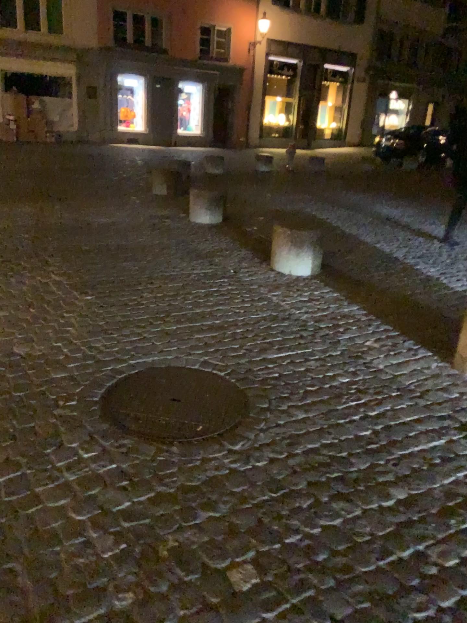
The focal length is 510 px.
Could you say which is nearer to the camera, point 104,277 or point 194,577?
point 194,577

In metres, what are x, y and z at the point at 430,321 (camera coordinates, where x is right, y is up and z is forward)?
(1.48, -0.12, 3.80)

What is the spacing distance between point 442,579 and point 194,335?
202 centimetres

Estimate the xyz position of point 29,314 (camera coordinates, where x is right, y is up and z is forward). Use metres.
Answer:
(-1.38, -0.06, 3.45)

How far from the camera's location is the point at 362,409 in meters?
2.63

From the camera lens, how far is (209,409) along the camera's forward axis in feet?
8.22

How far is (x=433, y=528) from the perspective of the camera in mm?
1872

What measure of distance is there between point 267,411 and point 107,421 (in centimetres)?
77

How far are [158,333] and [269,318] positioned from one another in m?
0.85

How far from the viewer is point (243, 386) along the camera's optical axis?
2.73 metres

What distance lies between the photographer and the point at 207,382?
8.99 feet

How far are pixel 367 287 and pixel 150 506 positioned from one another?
3136mm

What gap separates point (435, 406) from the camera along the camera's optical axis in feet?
8.88

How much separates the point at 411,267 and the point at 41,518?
163 inches

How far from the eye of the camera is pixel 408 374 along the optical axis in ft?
9.94

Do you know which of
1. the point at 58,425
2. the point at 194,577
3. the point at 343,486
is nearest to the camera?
the point at 194,577

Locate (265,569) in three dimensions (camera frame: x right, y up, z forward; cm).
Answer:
(10, -85, 163)

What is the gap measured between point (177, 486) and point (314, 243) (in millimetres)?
3315

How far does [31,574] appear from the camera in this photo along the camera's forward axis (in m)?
1.57

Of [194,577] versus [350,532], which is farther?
[350,532]

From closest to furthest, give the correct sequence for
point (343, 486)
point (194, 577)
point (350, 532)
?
point (194, 577) → point (350, 532) → point (343, 486)

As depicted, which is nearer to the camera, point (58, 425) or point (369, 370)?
point (58, 425)

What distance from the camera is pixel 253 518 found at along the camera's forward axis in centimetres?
184
